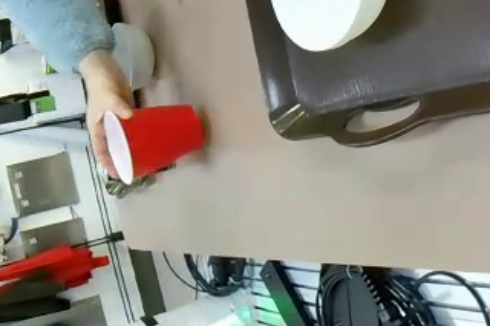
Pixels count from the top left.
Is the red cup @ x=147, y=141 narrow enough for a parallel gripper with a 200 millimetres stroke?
Yes.
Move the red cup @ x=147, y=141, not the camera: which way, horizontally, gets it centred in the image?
right
